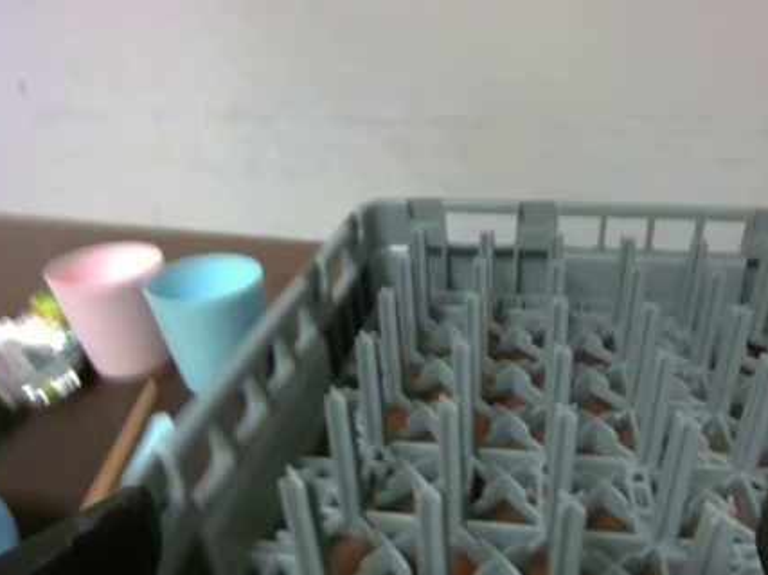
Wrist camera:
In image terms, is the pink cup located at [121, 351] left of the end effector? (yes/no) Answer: Yes
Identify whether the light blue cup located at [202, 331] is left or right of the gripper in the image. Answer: Left
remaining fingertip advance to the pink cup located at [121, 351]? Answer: 29.5 centimetres
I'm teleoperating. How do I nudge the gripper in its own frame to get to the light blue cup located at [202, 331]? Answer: Left 17.0 centimetres, down 9.2 centimetres and forward 26.8 centimetres
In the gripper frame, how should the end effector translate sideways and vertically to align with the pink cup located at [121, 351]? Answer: Left 24.5 centimetres and down 12.1 centimetres
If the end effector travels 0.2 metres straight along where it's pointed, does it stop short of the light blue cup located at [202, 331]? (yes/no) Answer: Yes
